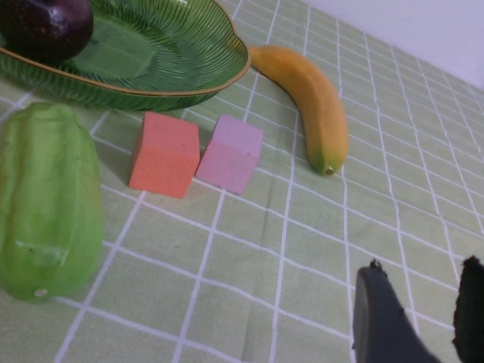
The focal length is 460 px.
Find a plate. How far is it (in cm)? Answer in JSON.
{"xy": [166, 54], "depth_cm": 41.8}
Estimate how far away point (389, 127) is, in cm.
49.8
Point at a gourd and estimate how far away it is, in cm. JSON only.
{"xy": [45, 230], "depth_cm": 18.9}
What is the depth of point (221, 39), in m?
0.427
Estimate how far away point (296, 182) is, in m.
0.353
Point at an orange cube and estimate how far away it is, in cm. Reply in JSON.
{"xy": [166, 157], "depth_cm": 26.8}
